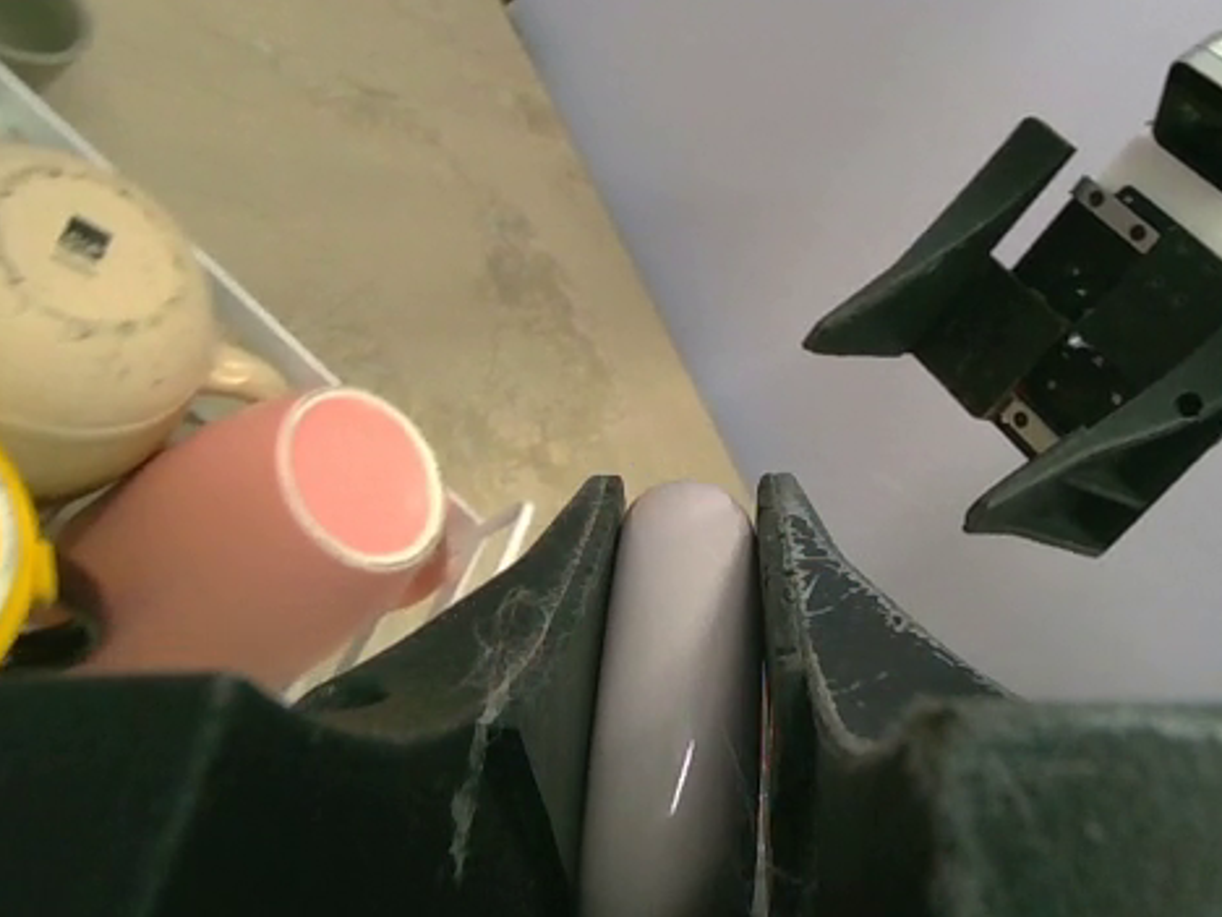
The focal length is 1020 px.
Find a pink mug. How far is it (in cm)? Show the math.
Pixel: (283, 526)
Endpoints: (180, 444), (319, 659)
Span in pixels = sqrt((319 - 180)^2 + (659 - 444)^2) = 256 px
Real span ≈ 7.2 cm
Distance from the camera = focal length * real span / span in pixels = 1020 * 7.2 / 256 = 28.7 cm
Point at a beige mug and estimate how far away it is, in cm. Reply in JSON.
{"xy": [56, 291], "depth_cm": 25.4}
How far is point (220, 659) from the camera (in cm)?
26.8
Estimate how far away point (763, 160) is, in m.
0.824
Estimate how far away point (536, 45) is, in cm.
91.4
